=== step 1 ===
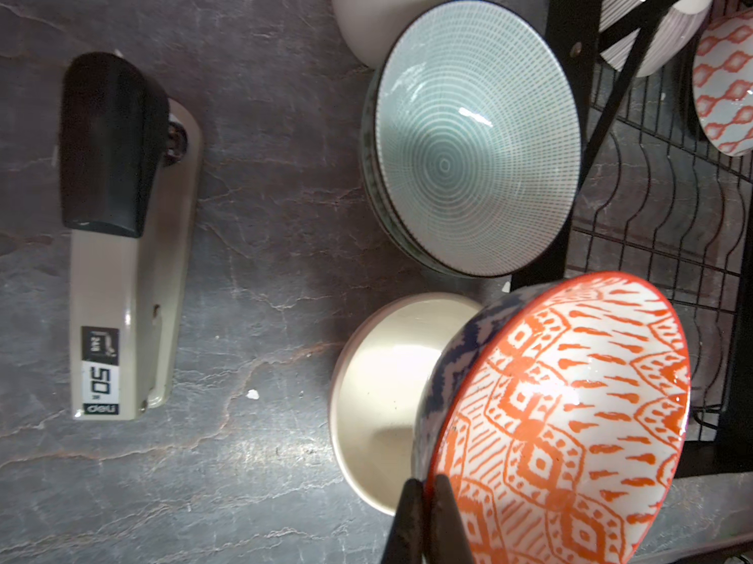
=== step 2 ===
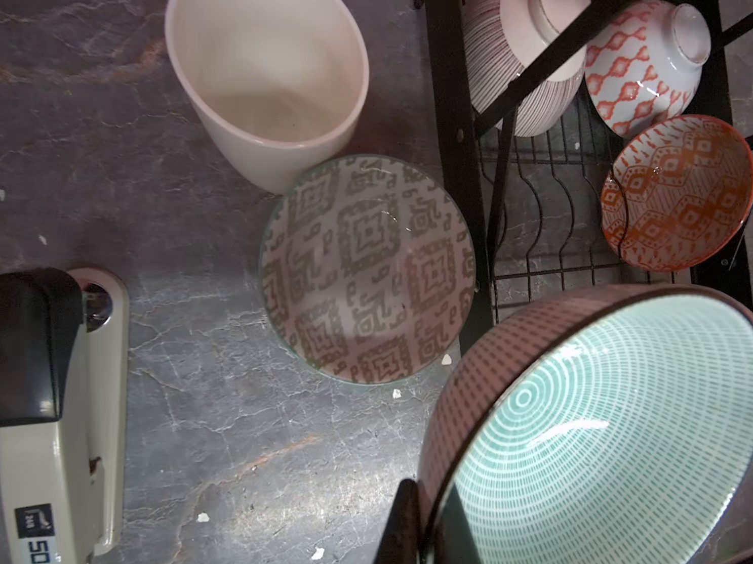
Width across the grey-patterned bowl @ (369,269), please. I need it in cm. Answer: Roughly 11.9 centimeters.
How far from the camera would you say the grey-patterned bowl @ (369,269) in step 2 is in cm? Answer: Close to 23.5 centimeters.
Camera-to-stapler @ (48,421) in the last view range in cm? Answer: 15.7 centimeters from the camera.
